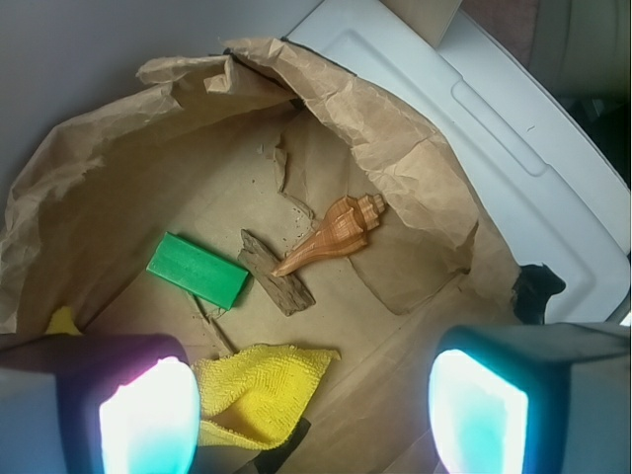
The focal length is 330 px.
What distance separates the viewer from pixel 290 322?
0.744ft

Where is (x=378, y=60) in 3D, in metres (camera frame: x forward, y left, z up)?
(0.216, -0.053, 0.123)

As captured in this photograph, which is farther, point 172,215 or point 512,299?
point 172,215

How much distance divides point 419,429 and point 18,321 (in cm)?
24.0

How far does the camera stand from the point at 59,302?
0.651 ft

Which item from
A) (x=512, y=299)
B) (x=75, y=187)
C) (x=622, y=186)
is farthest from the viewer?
(x=622, y=186)

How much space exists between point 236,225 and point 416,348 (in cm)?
14.7

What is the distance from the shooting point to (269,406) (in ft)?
0.65

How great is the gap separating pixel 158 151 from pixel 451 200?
0.17m

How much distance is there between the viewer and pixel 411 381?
211 millimetres

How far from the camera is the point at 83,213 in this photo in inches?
6.85

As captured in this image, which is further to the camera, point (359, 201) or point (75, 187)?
point (359, 201)

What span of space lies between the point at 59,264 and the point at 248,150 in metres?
0.14

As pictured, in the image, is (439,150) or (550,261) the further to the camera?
(550,261)

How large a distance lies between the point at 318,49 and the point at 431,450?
11.15 inches

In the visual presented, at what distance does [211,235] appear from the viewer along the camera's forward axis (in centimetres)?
23.0

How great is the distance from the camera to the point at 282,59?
10.7cm

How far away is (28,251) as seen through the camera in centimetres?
13.9

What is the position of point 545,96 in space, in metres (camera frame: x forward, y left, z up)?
(0.207, -0.167, 0.099)

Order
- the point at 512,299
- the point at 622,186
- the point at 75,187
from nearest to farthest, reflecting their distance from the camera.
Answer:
the point at 512,299, the point at 75,187, the point at 622,186

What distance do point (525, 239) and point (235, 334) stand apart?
20.7 centimetres

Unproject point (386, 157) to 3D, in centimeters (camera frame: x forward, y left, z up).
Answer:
(11.5, -3.0, 3.0)

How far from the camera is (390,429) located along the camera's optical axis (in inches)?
8.38
